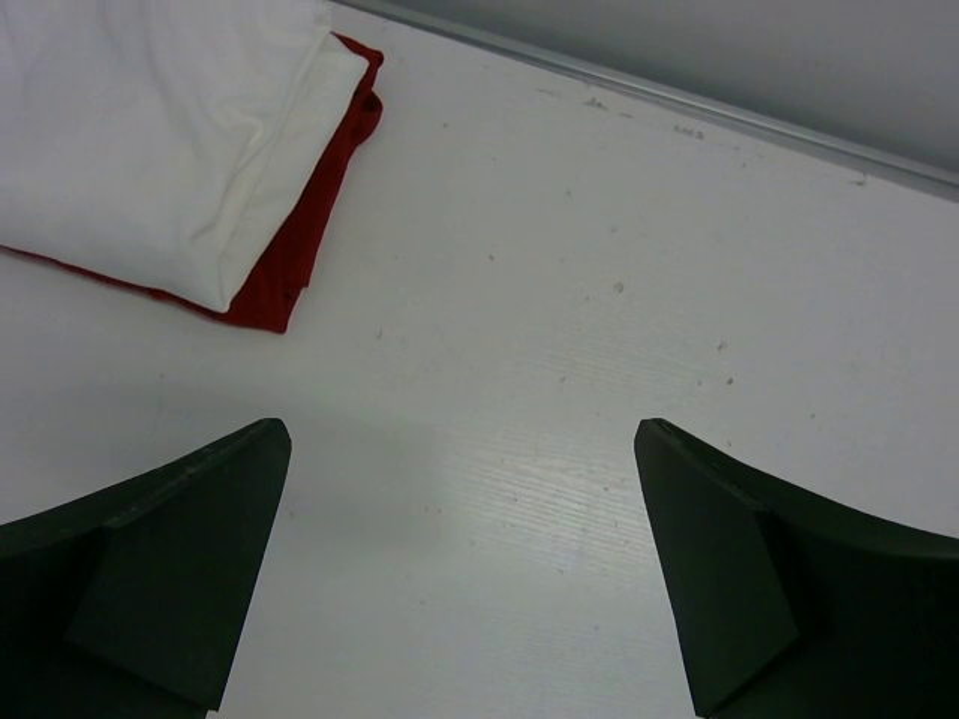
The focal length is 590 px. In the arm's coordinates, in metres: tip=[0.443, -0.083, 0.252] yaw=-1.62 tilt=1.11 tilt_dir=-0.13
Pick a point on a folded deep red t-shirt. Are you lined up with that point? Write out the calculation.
Folded deep red t-shirt: at (315, 210)
Where the gripper would land if lowered straight down: (421, 471)
Gap right in the image ~ -0.074 m
Gap up in the image ~ 0.171 m
Image right, in the arm's axes = (cos(yaw), sin(yaw)) = (cos(-1.62), sin(-1.62)) = (-0.049, -0.999)
Image up, in the arm's axes = (-sin(yaw), cos(yaw)) = (0.999, -0.049)
Move = gap right * image right + gap up * image up = -0.074 * (-0.049, -0.999) + 0.171 * (0.999, -0.049) = (0.174, 0.066) m
Goal = tip + move = (0.443, -0.083) + (0.174, 0.066) = (0.617, -0.017) m
Distance to move = sqrt(0.174**2 + 0.066**2) = 0.186 m
Lined up (within 0.02 m)? 0.186 >= 0.02, so no
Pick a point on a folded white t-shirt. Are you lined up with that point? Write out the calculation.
Folded white t-shirt: at (143, 128)
Where the gripper would land if lowered straight down: (421, 471)
Gap right in the image ~ -0.163 m
Gap up in the image ~ 0.188 m
Image right, in the arm's axes = (cos(yaw), sin(yaw)) = (cos(-1.62), sin(-1.62)) = (-0.049, -0.999)
Image up, in the arm's axes = (-sin(yaw), cos(yaw)) = (0.999, -0.049)
Move = gap right * image right + gap up * image up = -0.163 * (-0.049, -0.999) + 0.188 * (0.999, -0.049) = (0.196, 0.154) m
Goal = tip + move = (0.443, -0.083) + (0.196, 0.154) = (0.639, 0.071) m
Distance to move = sqrt(0.196**2 + 0.154**2) = 0.249 m
Lined up (within 0.02 m)? 0.249 >= 0.02, so no
